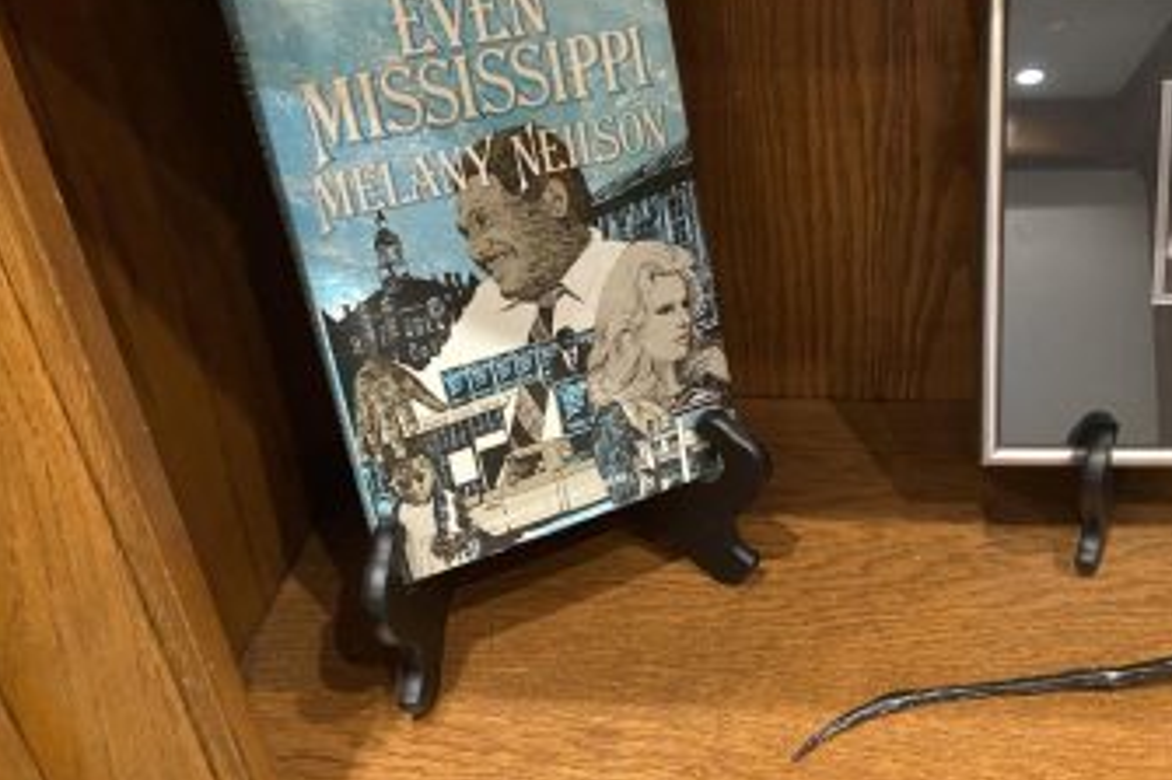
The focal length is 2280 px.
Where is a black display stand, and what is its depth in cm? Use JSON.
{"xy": [655, 515], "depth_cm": 96.5}
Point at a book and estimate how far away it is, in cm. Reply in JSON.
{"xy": [495, 225], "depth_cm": 86.3}
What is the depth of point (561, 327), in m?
0.887
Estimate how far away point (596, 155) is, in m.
0.878
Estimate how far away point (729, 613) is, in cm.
91.9
